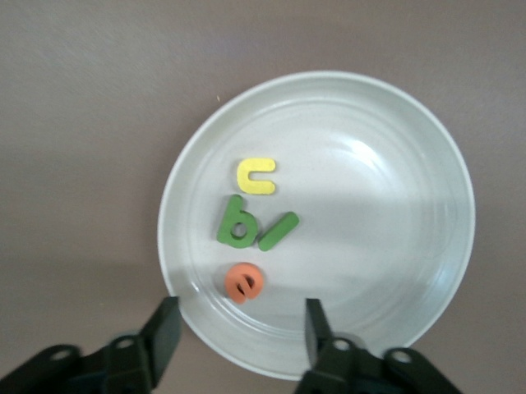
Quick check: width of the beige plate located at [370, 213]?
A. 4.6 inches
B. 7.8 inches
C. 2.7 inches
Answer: B. 7.8 inches
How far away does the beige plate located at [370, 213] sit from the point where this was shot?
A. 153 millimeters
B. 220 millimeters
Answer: B. 220 millimeters
